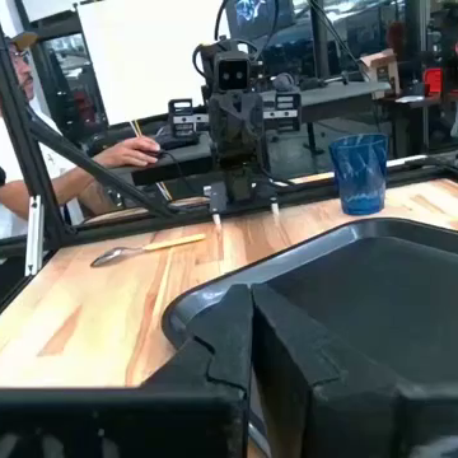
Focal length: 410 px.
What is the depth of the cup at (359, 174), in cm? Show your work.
True size ≈ 7.6 cm
Edges: (335, 174), (386, 174)
Size in the image = 386 − 335 = 51 px
Distance from the camera = focal length × true size ÷ size in the image = 410 × 7.6 ÷ 51 = 61.1 cm
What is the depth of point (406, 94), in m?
2.525
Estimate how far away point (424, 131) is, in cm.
340.8
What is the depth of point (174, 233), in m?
0.743
